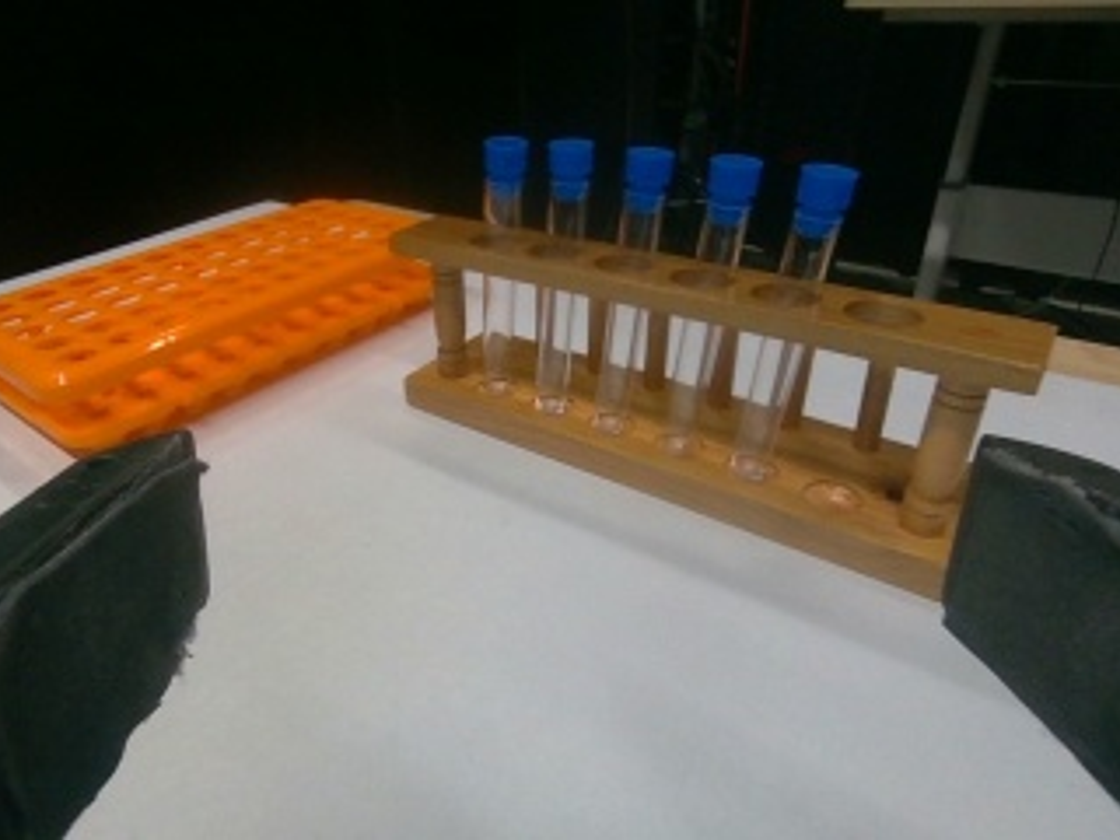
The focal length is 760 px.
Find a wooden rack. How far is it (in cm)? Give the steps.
Location: (855, 502)
Endpoints: (683, 505), (726, 271)
Size in the image = sqrt((726 - 683)^2 + (505 - 271)^2) = 238 px
Physical size: about 8.9 cm
Distance from the camera = focal length * physical size / size in the image = 760 * 8.9 / 238 = 28.4 cm
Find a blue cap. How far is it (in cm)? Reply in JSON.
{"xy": [824, 190], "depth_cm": 22.9}
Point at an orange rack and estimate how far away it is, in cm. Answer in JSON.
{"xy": [124, 344], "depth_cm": 33.2}
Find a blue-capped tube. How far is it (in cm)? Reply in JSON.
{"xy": [649, 162], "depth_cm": 25.9}
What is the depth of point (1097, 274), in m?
1.43
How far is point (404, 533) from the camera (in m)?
0.29
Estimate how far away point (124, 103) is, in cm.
121.9
